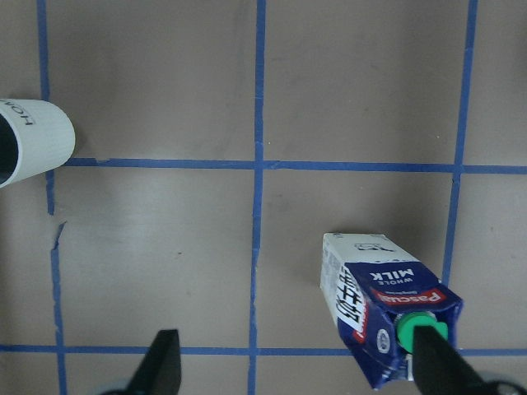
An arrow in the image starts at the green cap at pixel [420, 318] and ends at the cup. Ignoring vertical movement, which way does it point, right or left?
left
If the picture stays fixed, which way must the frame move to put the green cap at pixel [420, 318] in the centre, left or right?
right
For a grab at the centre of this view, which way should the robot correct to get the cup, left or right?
left
